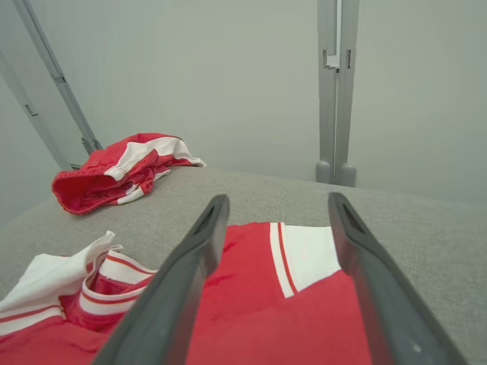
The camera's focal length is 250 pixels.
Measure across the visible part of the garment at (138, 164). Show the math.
Actual span: about 22.8 cm
Endpoints: (57, 200), (185, 144)
Apparent span = sqrt((185 - 57)^2 + (200 - 144)^2) = 140 px
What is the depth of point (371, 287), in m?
0.068
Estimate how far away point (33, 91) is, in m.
0.828
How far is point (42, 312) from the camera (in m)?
0.204
